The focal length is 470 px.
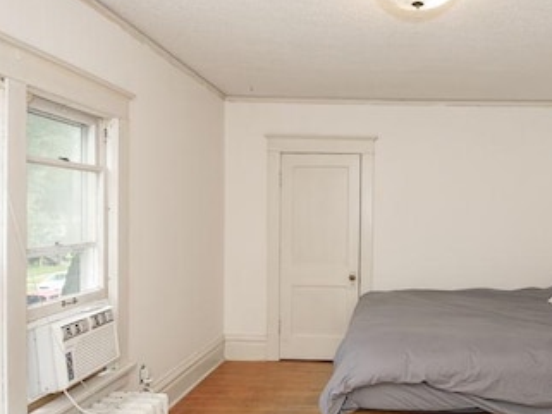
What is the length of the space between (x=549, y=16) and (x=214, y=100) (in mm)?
2892

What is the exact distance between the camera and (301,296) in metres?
4.57

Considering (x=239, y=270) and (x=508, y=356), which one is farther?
(x=239, y=270)

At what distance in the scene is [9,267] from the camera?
2164mm

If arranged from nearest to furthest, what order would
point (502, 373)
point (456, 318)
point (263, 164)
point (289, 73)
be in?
point (502, 373) < point (456, 318) < point (289, 73) < point (263, 164)

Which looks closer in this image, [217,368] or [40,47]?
[40,47]

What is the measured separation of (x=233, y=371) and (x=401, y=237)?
1.93m

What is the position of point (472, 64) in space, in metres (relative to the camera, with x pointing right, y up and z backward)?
(1.39, 1.02, -3.16)

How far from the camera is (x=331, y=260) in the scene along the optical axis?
4521mm

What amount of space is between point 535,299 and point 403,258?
1294mm

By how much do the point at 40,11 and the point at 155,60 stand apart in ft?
3.49

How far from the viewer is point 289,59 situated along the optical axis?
11.1ft

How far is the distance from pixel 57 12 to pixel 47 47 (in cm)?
19

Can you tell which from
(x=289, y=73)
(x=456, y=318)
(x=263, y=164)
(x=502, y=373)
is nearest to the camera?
(x=502, y=373)

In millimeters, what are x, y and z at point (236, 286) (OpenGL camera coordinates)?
(-328, -763, -4702)

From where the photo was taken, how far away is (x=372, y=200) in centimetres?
442

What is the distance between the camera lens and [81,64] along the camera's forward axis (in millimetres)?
2614

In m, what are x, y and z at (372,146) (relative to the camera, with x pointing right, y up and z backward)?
(0.94, 0.57, -4.42)

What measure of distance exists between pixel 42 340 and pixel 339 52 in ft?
7.58

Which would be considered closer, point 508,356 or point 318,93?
point 508,356

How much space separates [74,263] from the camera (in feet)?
9.09

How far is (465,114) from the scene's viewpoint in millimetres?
4226

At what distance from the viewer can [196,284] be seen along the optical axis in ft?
13.2
